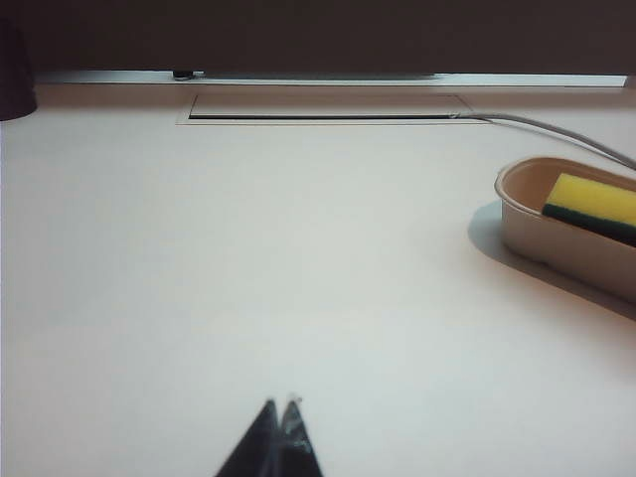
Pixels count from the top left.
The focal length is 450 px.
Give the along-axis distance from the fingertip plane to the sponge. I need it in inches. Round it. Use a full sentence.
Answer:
The approach depth from the fingertips to the sponge is about 8 inches.
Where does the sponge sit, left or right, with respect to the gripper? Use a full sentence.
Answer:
Compared with the jaws, the sponge is off to the right.
